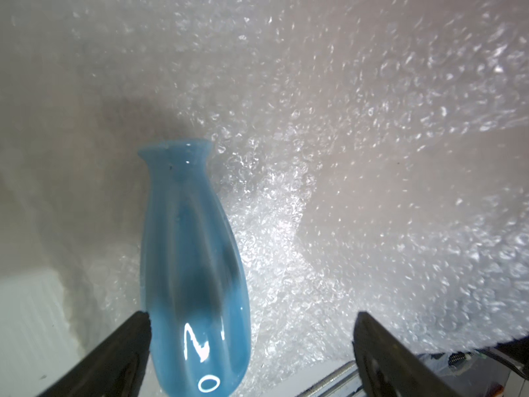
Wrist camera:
Question: Say how the jaws should travel, in their own frame, to arrive at the bubble wrap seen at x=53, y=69. In centimetres, please.
Answer: left: 9.4, then up: 9.1, then forward: 5.7

